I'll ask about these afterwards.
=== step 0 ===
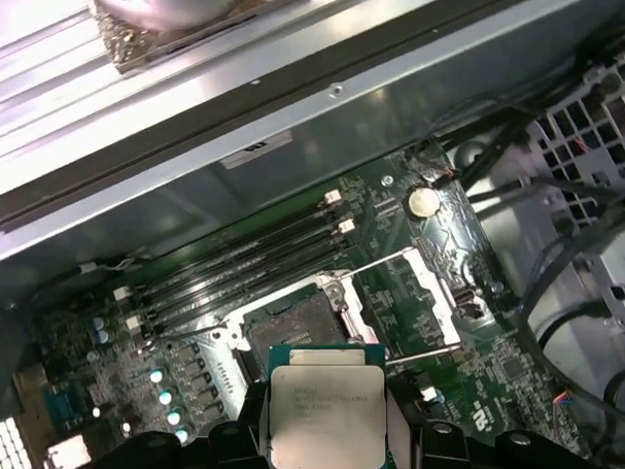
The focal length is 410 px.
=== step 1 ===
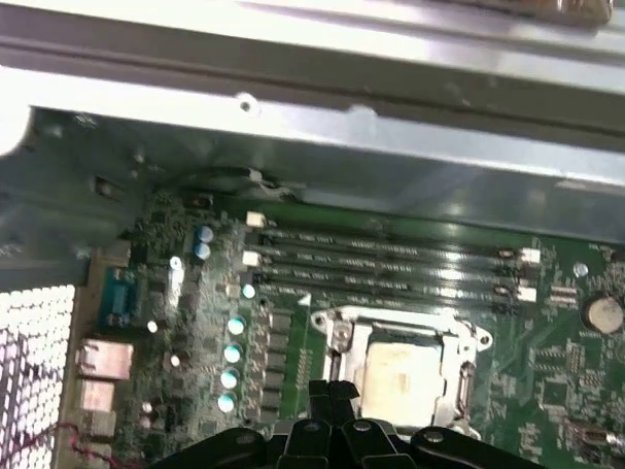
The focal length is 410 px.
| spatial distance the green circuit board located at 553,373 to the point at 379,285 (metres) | 0.11 |
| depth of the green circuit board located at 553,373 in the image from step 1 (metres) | 0.23 |
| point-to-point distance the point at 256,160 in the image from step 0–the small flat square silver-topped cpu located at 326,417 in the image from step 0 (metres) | 0.11 |
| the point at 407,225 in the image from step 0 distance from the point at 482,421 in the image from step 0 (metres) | 0.14 |
